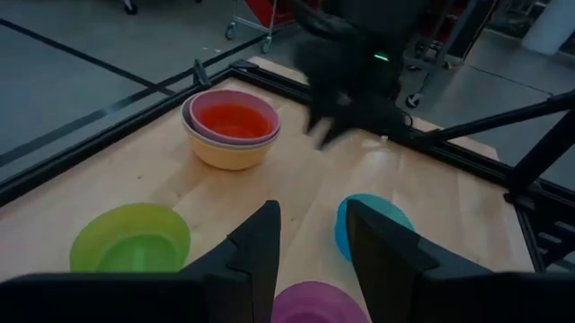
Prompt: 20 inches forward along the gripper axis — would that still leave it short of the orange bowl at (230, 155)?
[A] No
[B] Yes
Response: [A]

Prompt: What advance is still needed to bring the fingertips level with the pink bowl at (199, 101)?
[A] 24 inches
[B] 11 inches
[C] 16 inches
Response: [C]

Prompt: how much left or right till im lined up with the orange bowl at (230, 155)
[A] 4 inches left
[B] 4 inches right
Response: [A]

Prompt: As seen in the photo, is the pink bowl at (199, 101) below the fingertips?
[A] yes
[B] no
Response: [B]

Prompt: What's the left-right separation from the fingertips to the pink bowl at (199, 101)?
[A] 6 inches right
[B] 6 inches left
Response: [B]

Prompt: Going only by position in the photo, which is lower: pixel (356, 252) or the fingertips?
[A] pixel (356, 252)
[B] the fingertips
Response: [A]

